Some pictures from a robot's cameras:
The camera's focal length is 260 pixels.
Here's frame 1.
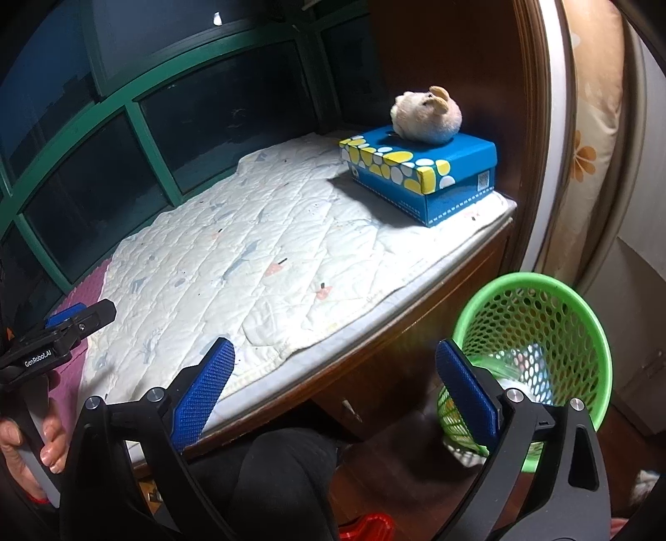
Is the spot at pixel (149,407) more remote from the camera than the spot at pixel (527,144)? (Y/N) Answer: N
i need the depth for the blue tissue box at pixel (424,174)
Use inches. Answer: 10.5 in
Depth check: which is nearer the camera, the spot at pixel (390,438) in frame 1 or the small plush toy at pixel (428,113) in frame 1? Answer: the small plush toy at pixel (428,113) in frame 1
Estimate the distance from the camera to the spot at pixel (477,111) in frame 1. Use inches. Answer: 11.6 in
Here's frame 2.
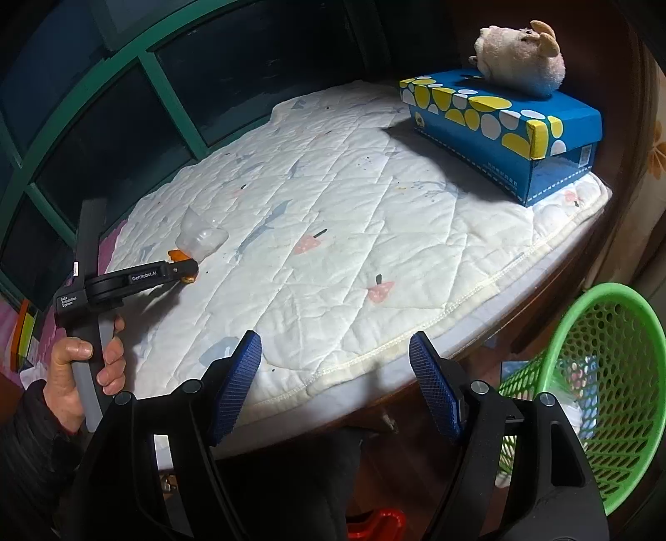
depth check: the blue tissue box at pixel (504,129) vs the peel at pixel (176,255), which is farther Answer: the peel
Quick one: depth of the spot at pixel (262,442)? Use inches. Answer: 5.9 in
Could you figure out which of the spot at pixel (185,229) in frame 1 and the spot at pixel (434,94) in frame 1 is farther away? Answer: the spot at pixel (185,229) in frame 1
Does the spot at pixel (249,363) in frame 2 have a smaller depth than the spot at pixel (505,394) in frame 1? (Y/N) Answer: N
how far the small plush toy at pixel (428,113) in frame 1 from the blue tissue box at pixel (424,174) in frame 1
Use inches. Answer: 3.7 in
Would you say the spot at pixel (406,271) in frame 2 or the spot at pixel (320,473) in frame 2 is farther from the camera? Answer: the spot at pixel (320,473) in frame 2
